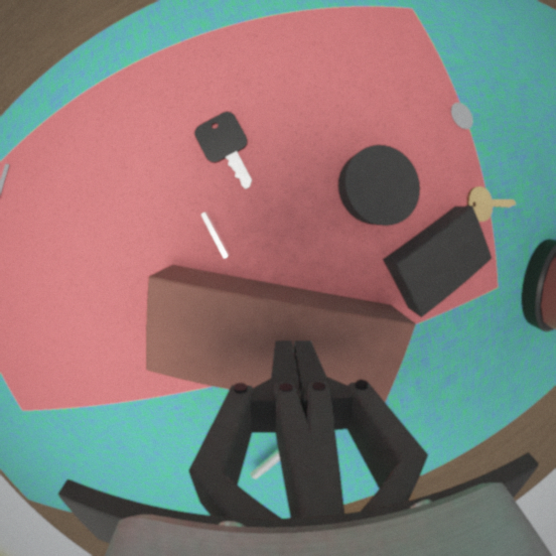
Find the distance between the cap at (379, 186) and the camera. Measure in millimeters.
Somewhere near 141 mm.
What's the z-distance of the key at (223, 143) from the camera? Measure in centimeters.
That's 14.8 cm.
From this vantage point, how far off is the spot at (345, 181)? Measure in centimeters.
14.1 cm, roughly.
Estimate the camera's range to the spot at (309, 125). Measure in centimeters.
Its depth is about 15.0 cm.
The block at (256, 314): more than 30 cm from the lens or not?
no
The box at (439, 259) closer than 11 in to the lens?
yes
